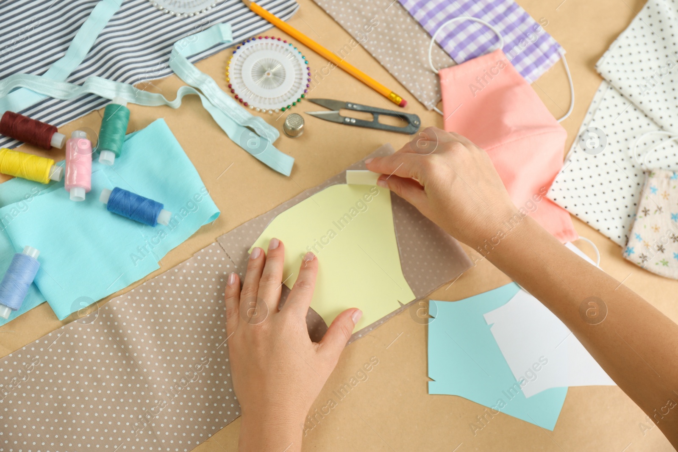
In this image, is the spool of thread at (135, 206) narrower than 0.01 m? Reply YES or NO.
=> NO
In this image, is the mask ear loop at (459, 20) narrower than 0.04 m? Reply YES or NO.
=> NO
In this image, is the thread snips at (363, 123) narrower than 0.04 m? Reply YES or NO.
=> YES
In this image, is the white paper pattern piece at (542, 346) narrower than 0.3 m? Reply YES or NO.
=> YES
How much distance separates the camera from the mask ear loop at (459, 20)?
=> 55.9 cm
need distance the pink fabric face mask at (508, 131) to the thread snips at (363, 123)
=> 13.7 cm
